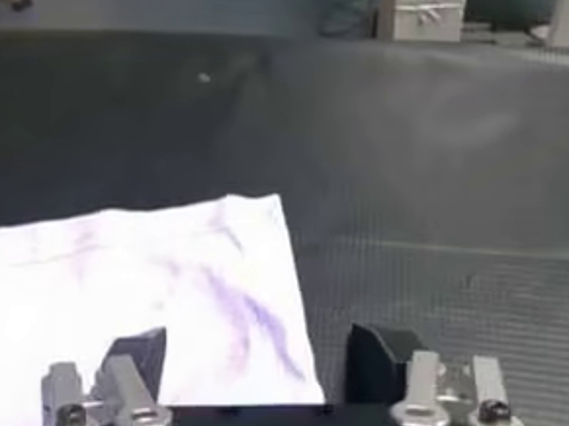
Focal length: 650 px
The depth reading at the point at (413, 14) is 108 centimetres.
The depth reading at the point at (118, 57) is 37 centimetres.
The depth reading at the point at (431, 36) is 111 centimetres.
